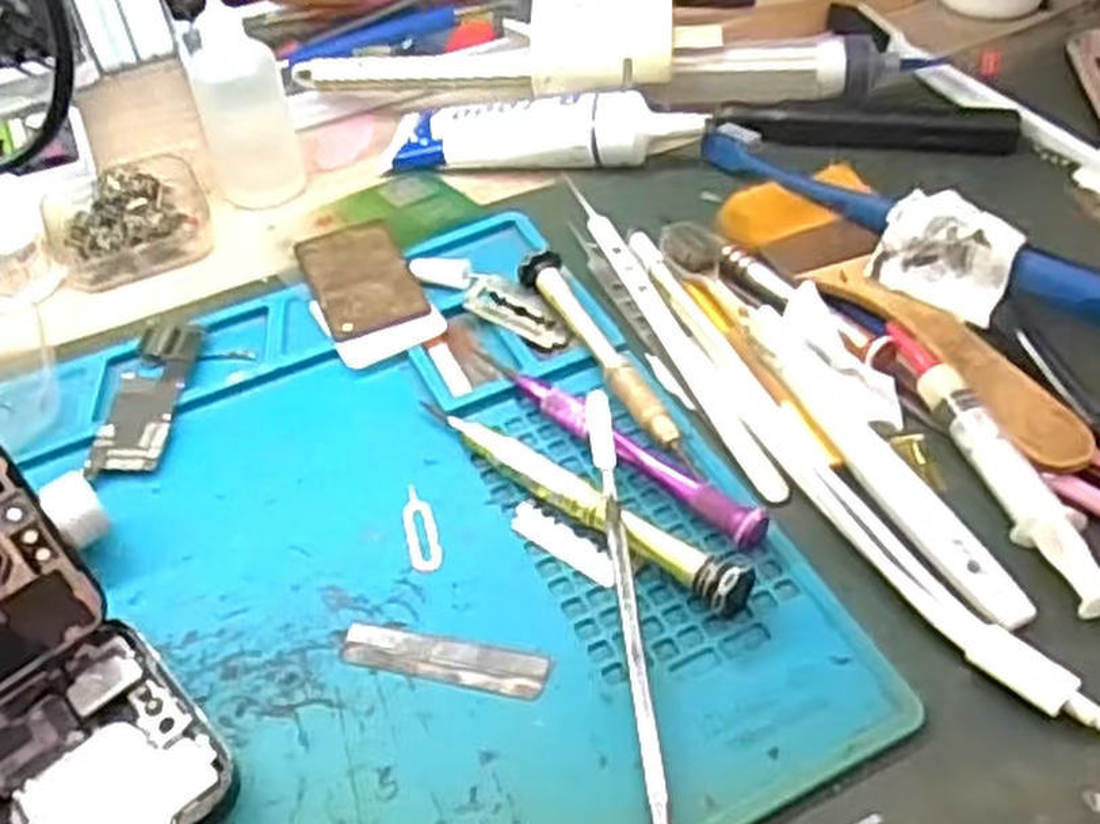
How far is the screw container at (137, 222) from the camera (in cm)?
43.8
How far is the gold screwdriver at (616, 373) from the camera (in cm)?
36.0
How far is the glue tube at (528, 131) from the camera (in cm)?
45.3
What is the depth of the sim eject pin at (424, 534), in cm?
32.6
